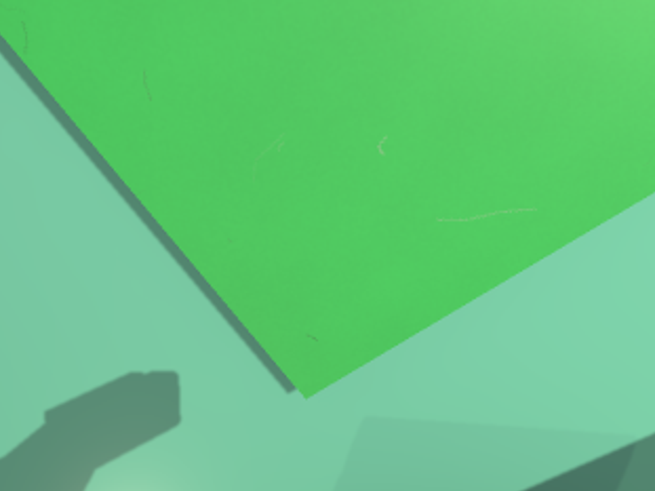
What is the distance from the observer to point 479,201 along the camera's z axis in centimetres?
15.1

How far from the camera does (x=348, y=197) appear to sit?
0.149 m

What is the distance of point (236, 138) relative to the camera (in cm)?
14.3

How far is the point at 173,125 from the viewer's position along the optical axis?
0.141 meters

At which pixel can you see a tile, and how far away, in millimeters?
(392, 7), 137 millimeters

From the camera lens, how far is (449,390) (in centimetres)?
17.3

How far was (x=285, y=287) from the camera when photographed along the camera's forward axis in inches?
6.09
